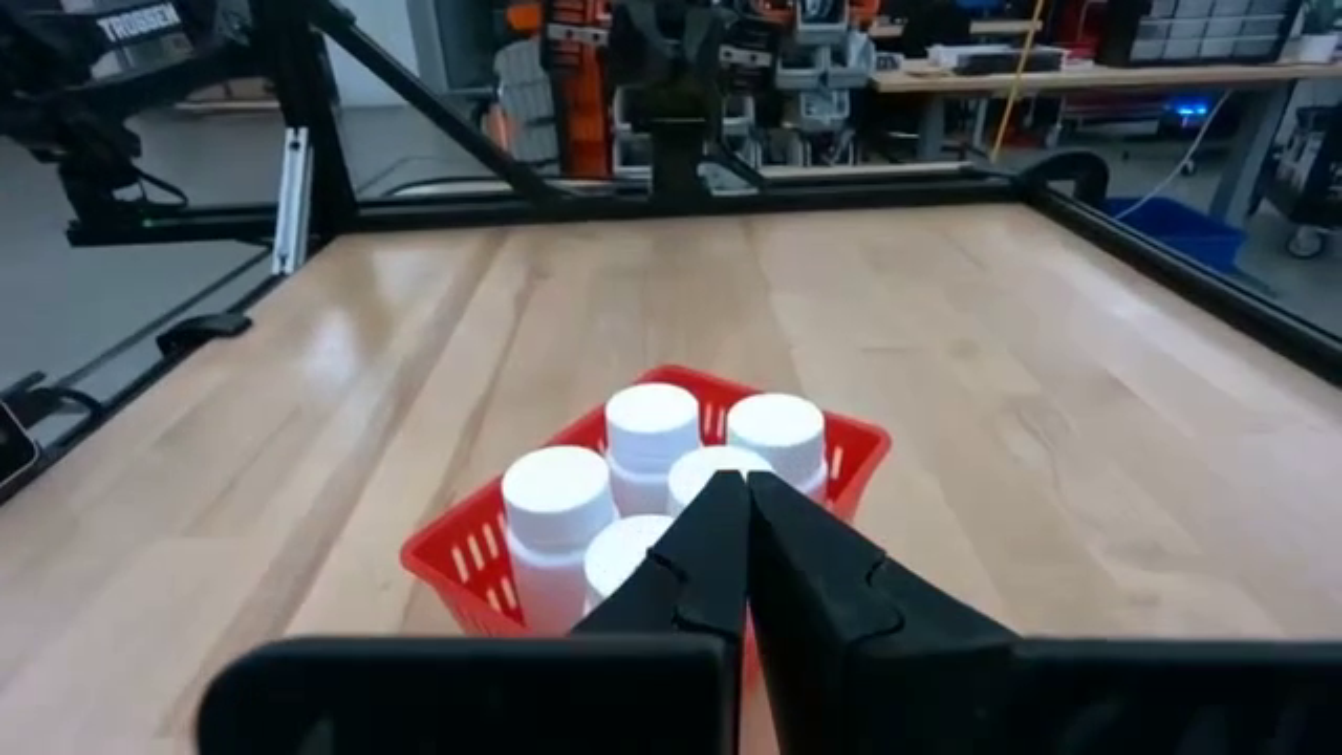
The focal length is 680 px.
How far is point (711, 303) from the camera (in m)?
0.530
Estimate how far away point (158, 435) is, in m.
0.394
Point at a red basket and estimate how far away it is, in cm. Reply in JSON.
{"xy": [453, 554], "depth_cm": 23.6}
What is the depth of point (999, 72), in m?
2.170
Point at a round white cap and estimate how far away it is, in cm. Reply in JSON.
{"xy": [556, 481], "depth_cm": 22.5}
